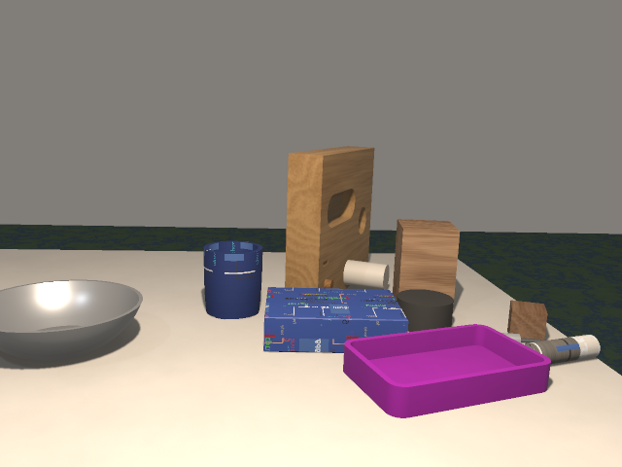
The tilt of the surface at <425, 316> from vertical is 0 deg.
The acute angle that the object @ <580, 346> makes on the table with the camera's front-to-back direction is 68 deg.
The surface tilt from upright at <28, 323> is 51 deg.
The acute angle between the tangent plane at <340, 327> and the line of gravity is 0 deg.
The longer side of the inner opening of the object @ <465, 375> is 12.1 cm.
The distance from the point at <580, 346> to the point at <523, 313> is 5.3 cm.
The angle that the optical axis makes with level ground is 11 deg.
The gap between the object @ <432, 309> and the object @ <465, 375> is 3.5 cm.
